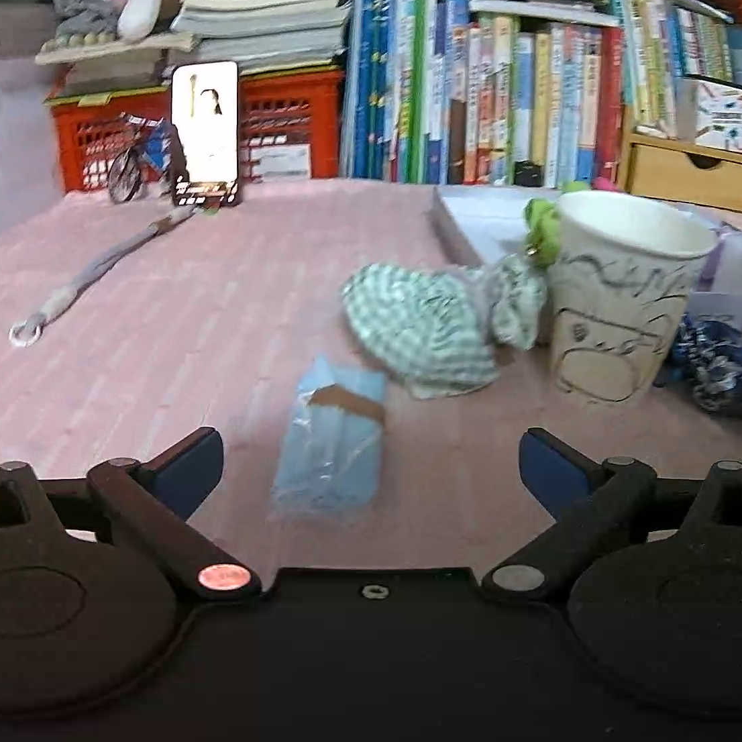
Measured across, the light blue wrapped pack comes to four centimetres.
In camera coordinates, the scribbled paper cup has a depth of nineteen centimetres.
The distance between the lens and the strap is thirty-five centimetres.
